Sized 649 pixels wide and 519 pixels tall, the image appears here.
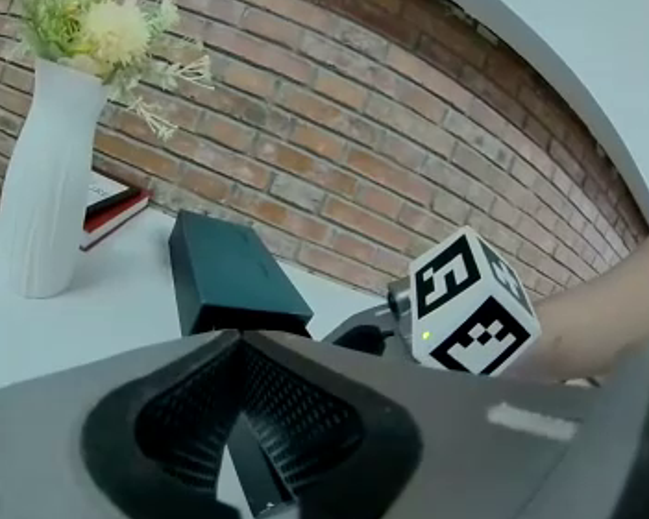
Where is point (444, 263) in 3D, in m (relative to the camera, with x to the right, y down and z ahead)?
(0.088, 0.004, 0.213)

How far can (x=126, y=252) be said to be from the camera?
354mm

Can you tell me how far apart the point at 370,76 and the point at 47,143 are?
58.0 cm

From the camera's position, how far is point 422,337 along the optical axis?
184mm

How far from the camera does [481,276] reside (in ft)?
0.569

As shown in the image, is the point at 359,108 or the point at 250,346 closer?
the point at 250,346

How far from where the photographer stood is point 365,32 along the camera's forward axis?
0.475 m

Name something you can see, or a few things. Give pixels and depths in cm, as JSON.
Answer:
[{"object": "dark box", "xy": [230, 272], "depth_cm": 34.8}]

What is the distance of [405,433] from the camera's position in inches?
2.36

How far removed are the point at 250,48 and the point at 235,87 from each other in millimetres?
86

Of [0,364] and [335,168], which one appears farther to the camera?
[335,168]

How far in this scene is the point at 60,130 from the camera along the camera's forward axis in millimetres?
145

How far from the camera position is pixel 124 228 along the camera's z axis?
15.69 inches

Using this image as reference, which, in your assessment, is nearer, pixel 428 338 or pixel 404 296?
pixel 428 338

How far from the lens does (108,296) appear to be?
26.9 centimetres

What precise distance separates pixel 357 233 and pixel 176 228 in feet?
1.314

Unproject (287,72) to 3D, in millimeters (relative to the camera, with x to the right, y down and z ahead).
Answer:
(-54, -367, 474)

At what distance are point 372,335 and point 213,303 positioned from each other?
6.26 inches
